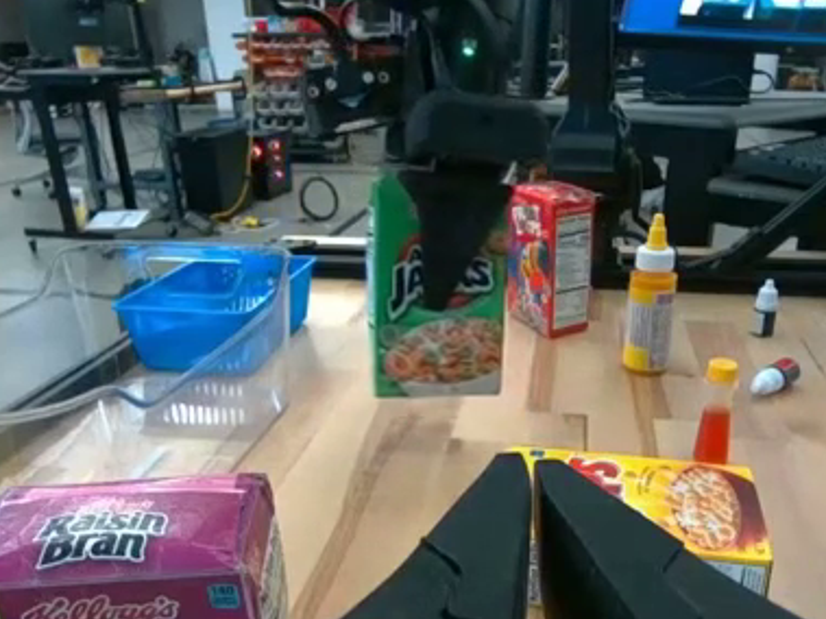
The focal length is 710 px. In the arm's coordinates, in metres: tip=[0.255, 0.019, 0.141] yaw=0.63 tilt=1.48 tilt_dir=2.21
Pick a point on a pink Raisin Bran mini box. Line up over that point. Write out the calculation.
Pink Raisin Bran mini box: pixel (147, 554)
Spot straight below the gripper: below the picture
Error right in the picture ≈ -0.091 m
Error up in the picture ≈ 0.048 m
Picture right, in the arm's axes = (cos(yaw), sin(yaw)) = (cos(0.63), sin(0.63)) = (0.808, 0.589)
Picture up, in the arm's axes = (-sin(yaw), cos(yaw)) = (-0.589, 0.808)
Move = error right * picture right + error up * picture up = -0.091 * (0.808, 0.589) + 0.048 * (-0.589, 0.808) = (-0.102, -0.015) m
New position = tip + move = (0.255, 0.019) + (-0.102, -0.015) = (0.153, 0.004) m
Distance to move = sqrt((-0.102)^2 + (-0.015)^2) = 0.103 m
Lined up before moving (within 0.02 m)? 0.103 >= 0.02, so no
